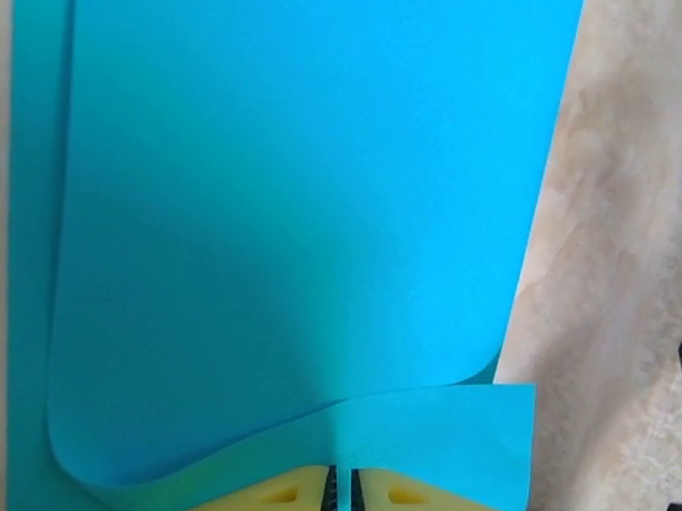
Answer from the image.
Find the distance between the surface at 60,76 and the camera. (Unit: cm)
It's 5.3 centimetres away.

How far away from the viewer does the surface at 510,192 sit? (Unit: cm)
It's about 11.6 centimetres away.

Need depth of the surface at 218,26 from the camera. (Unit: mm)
The depth is 64 millimetres.

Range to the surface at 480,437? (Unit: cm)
Somewhere near 12.4 centimetres.

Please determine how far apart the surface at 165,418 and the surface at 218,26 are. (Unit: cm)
approx 4.7 centimetres

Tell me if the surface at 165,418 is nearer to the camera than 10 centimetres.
Yes

